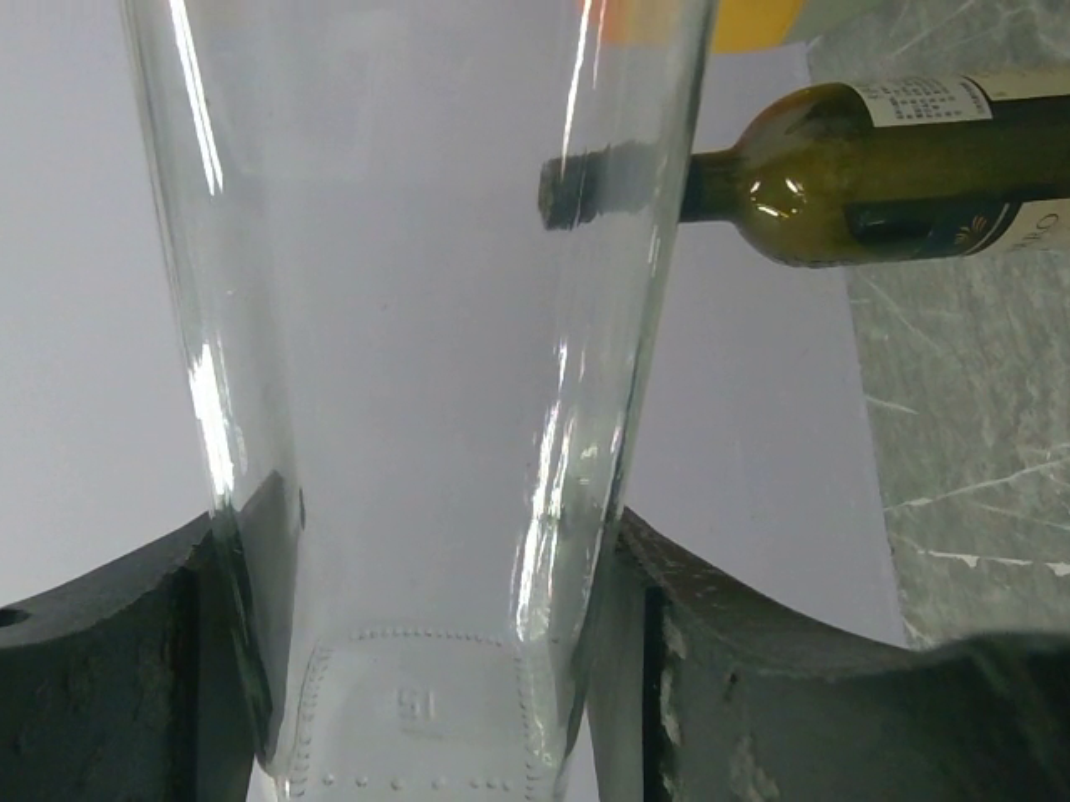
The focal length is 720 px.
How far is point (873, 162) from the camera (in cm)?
27.2
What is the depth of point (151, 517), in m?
0.574
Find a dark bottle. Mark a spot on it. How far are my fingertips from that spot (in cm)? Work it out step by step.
Where the fingertips would meet: at (433, 490), depth ≈ 14.9 cm
Dark bottle: at (915, 167), depth ≈ 27.1 cm
Ahead = object depth - fingertip depth = 27.1 - 14.9 = 12.2 cm
Right of the fingertips ≈ 17.8 cm
Down from the fingertips ≈ -10.8 cm
Total distance = sqrt(ahead^2 + right^2 + down^2) = sqrt(12.2^2 + 17.8^2 + (-10.8)^2) = 24.1 cm
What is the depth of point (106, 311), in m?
0.586
